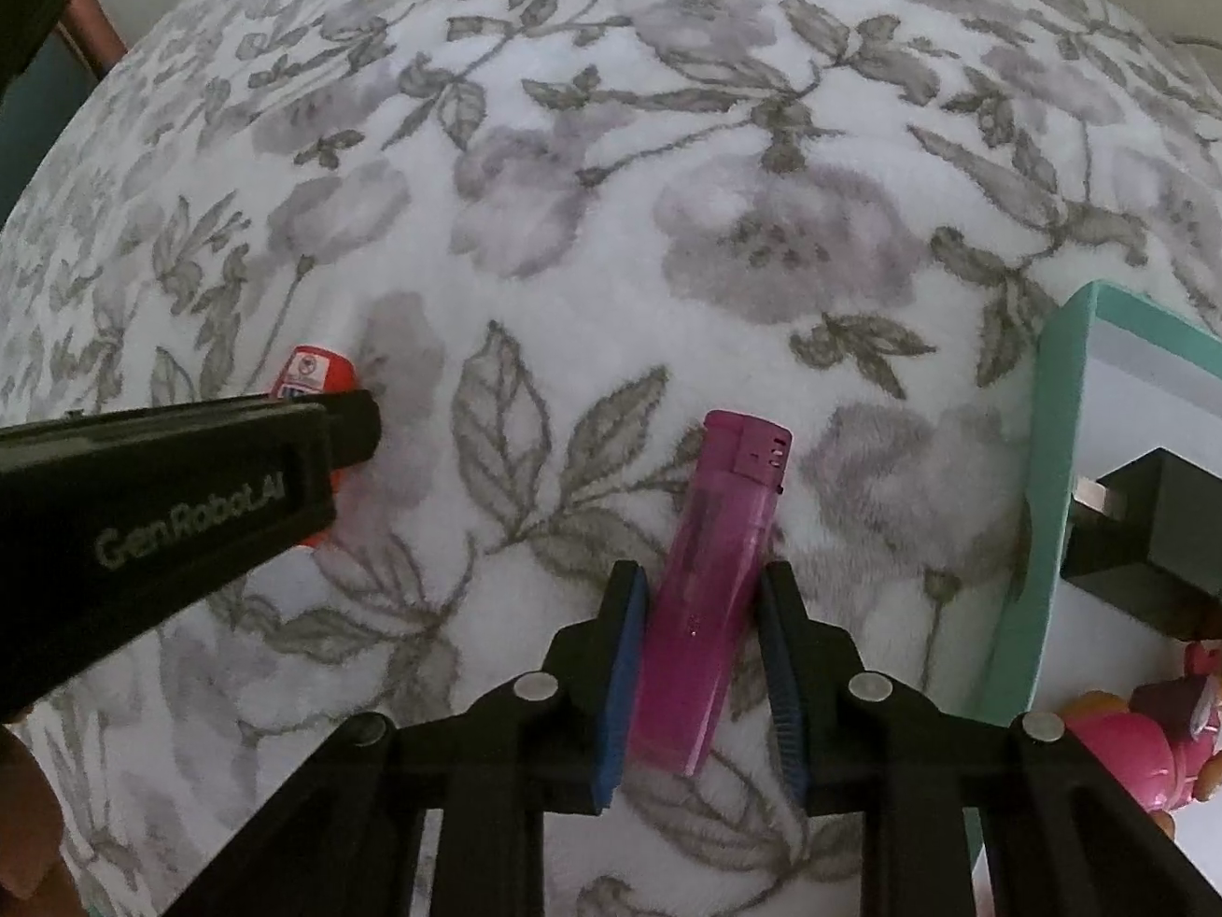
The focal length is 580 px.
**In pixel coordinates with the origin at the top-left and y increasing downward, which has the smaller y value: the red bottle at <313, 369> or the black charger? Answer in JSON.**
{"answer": "the red bottle"}

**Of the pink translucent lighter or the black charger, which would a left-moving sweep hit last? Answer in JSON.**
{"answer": "the pink translucent lighter"}

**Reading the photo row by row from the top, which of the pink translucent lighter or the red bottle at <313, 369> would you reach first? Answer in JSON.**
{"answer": "the red bottle"}

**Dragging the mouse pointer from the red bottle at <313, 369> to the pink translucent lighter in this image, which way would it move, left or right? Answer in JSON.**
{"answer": "right"}

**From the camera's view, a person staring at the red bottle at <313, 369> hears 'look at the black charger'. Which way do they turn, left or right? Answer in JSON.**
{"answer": "right"}

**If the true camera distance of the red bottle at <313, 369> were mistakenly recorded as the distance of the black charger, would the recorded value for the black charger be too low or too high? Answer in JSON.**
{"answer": "too high"}

